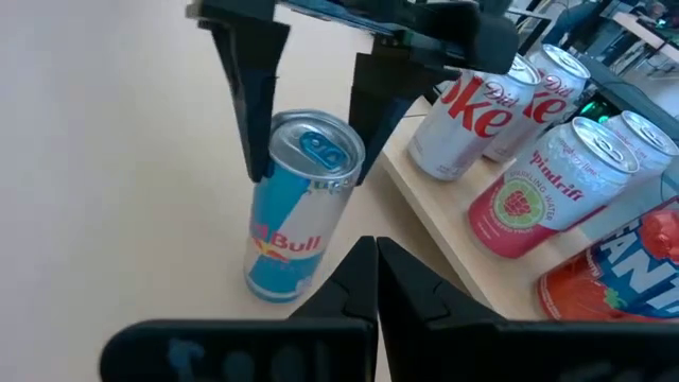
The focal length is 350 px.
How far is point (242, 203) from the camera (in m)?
0.279
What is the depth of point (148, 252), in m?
0.228
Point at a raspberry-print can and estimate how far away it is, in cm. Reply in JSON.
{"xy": [552, 191], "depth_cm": 25.3}
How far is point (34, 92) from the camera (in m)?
0.283
